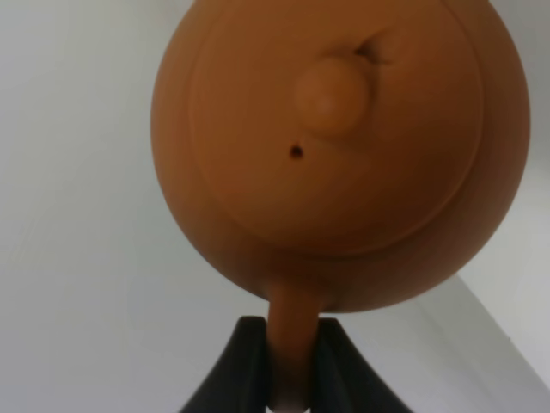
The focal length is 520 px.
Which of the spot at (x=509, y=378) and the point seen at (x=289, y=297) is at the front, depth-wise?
the point seen at (x=289, y=297)
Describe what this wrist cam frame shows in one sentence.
A round orange-brown lidded pot, seen from above, has its stubby handle between dark gripper fingers over a pale surface.
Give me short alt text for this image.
Gripper at an orange-brown pot's handle
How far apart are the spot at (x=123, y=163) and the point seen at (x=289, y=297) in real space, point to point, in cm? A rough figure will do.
26 centimetres
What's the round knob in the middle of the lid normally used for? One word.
Lifting
